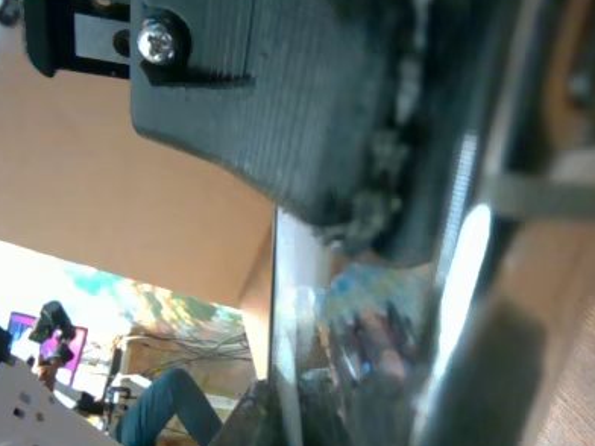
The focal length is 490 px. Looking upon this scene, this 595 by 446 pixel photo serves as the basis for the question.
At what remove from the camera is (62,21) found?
102 millimetres

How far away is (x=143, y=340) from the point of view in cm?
245.6

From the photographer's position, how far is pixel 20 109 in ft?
2.55

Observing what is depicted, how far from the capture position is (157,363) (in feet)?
7.88

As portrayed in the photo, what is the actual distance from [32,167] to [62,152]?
5.3 cm

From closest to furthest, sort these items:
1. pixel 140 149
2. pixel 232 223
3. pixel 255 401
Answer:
pixel 255 401 < pixel 140 149 < pixel 232 223

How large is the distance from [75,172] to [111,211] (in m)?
0.09

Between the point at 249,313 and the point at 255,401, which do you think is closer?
the point at 255,401

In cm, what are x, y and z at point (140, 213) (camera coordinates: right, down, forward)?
(-26.9, -1.7, 86.8)

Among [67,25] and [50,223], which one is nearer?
[67,25]

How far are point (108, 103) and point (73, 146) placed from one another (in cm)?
8.9

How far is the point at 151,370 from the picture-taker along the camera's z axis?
234.6 cm

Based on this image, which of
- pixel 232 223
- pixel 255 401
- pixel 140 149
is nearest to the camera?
pixel 255 401

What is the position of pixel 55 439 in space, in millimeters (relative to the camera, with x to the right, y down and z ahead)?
(-147, 132, 307)

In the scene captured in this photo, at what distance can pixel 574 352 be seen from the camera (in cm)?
28.3

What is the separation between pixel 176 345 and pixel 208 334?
0.585 ft

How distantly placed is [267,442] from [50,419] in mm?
296

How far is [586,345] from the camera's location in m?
0.28

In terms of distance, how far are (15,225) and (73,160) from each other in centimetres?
14.5

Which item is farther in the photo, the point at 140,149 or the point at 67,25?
the point at 140,149

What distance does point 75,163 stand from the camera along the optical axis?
2.682ft

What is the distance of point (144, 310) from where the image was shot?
2.55 meters

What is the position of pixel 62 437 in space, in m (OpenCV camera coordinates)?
(-0.146, 0.134, 0.314)
